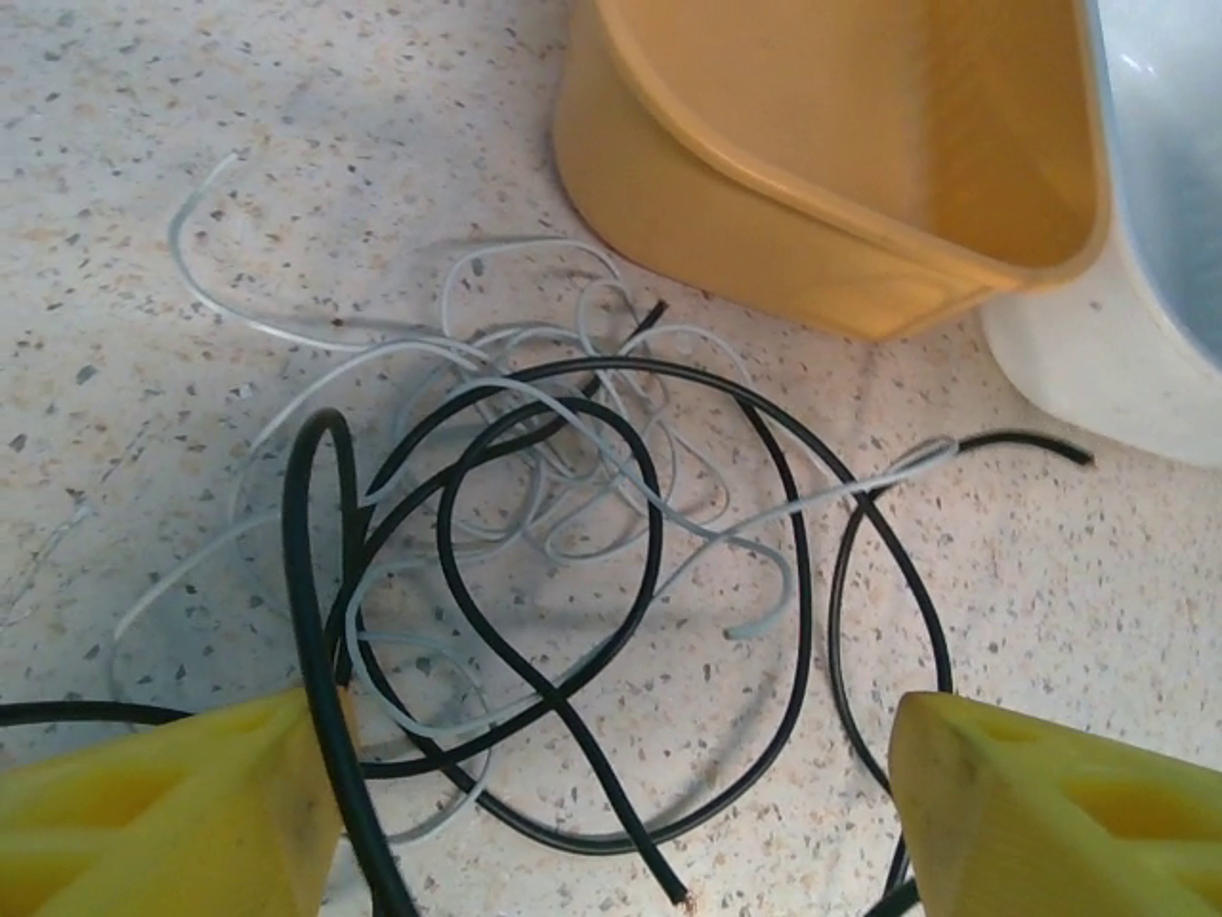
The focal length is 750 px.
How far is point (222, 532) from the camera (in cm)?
16.0
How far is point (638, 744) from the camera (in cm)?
18.2
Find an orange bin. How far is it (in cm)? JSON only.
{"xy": [762, 213], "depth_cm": 17.5}
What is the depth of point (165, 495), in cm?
15.8
